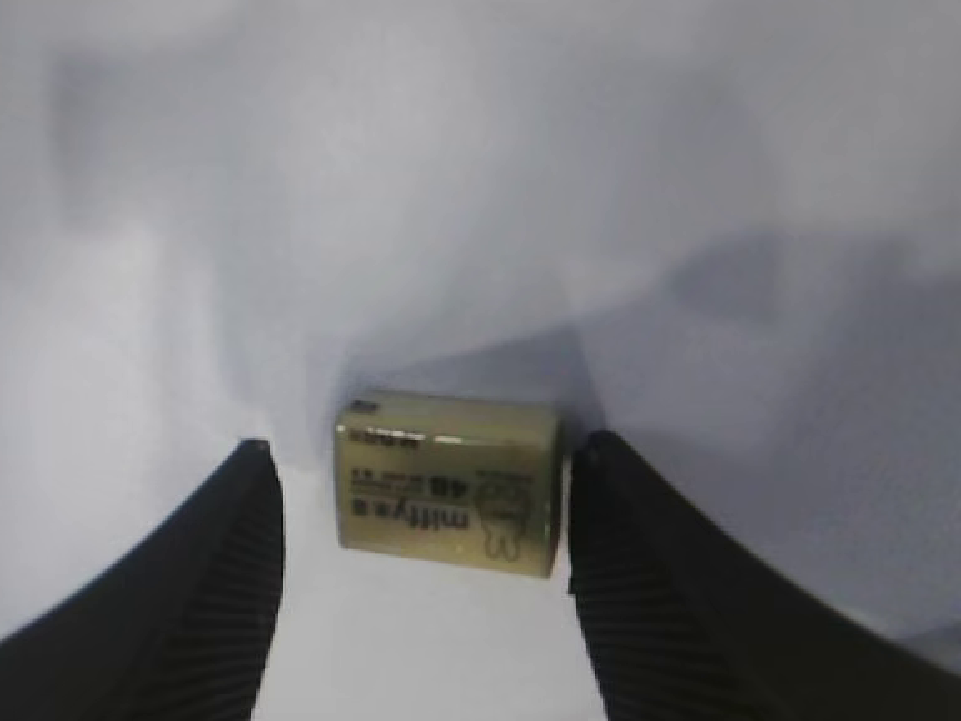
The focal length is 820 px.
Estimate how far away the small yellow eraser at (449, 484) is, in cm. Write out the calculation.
Real size ≈ 2.3 cm
Edges: (443, 562), (457, 396)
Apparent size = √((457 − 443)² + (562 − 396)²) = 167 px
Depth = focal length × real size ÷ apparent size = 820 × 2.3 ÷ 167 = 11.3 cm
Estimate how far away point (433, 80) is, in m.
0.110
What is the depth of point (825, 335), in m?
0.111
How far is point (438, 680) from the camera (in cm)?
14.2
